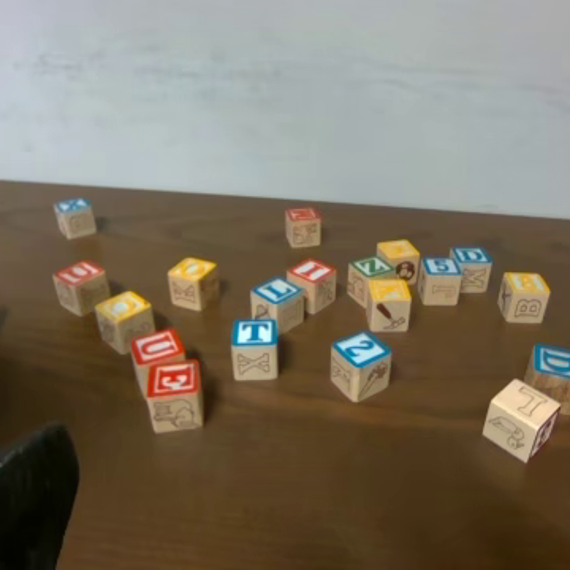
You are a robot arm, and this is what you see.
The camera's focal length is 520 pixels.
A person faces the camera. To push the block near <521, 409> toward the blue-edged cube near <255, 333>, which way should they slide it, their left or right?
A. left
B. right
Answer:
B
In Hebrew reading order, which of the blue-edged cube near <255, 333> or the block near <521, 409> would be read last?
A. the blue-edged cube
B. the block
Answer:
A
